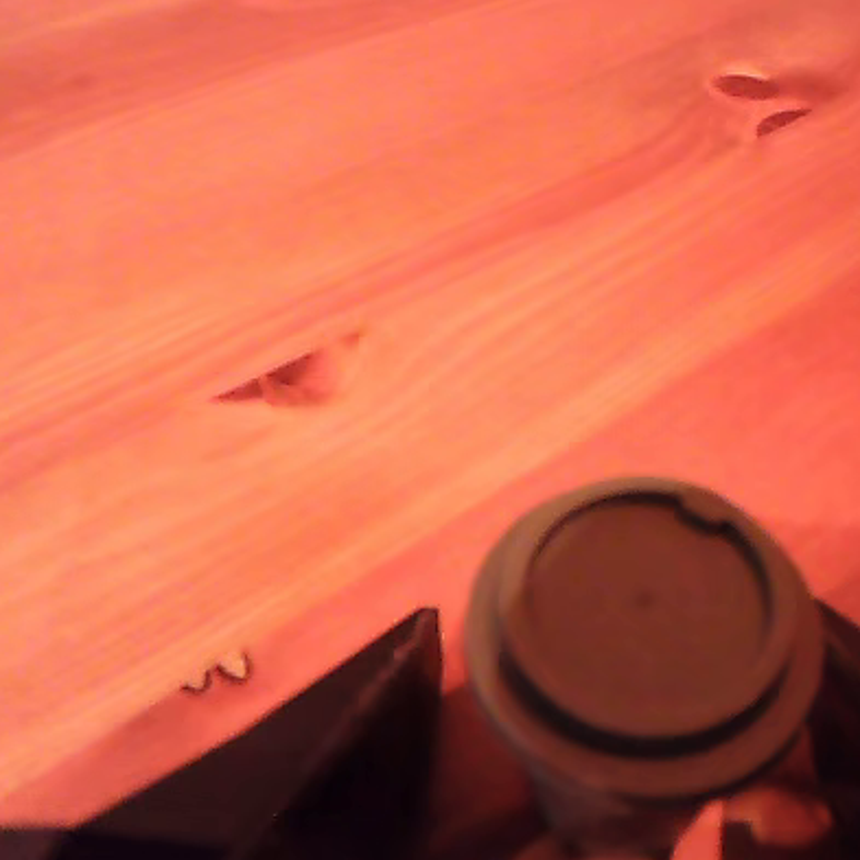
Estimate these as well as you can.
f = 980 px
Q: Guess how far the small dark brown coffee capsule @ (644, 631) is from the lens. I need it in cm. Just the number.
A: 10
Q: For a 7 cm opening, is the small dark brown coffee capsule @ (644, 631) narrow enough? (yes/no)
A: Yes.
